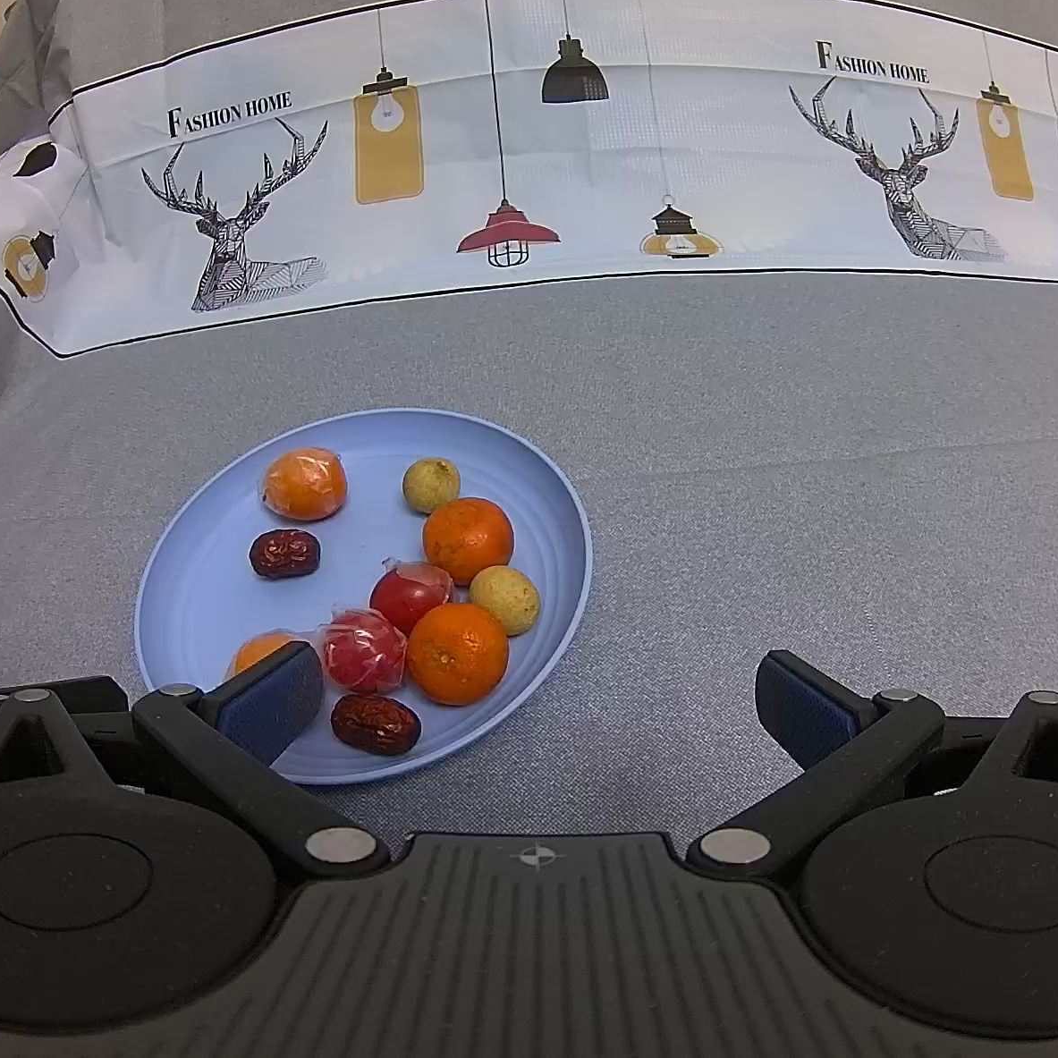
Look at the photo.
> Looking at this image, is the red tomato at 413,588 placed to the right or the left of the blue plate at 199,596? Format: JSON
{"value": "right"}
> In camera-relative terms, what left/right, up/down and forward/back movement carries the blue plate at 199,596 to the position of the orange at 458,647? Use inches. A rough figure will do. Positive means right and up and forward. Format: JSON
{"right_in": 5, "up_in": 0, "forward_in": -2}
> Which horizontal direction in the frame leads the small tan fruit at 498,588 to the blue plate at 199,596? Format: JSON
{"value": "left"}
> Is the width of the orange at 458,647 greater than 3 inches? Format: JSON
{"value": false}
